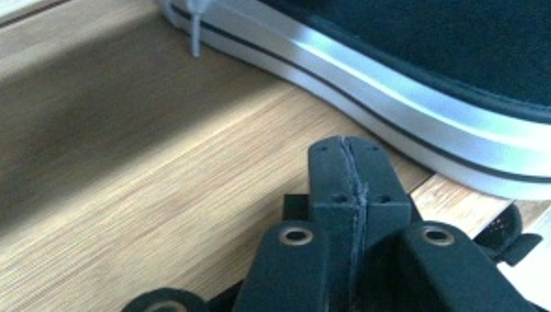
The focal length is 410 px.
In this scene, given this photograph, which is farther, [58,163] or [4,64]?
[4,64]

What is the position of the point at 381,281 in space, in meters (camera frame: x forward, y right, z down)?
(0.079, 0.021, 0.025)

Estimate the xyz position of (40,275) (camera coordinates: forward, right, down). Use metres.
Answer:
(0.120, -0.067, 0.034)

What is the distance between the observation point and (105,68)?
0.574 ft

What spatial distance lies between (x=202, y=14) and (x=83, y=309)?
0.361 feet

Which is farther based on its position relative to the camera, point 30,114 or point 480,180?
point 30,114

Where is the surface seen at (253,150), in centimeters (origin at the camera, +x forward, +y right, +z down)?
(14.0, -0.7, -0.2)

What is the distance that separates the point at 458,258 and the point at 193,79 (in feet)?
0.421

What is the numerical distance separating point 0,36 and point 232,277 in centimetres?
16.7

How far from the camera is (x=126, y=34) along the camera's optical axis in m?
0.189

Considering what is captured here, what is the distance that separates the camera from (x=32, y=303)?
11.5 centimetres

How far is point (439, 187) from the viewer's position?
0.121 m

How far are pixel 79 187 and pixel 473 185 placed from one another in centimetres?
12.6

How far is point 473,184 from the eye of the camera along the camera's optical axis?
0.118 m

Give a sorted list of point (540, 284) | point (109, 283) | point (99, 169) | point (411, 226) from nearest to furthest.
point (411, 226), point (109, 283), point (99, 169), point (540, 284)

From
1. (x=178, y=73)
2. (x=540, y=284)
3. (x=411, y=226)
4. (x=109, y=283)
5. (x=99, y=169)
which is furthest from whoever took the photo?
(x=540, y=284)

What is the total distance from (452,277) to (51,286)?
108 mm

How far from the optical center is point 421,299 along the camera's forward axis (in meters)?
0.063

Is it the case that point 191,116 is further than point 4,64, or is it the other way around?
point 4,64

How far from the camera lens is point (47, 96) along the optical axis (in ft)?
0.549

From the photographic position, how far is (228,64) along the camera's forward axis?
169mm

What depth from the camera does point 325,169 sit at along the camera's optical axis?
0.293 ft
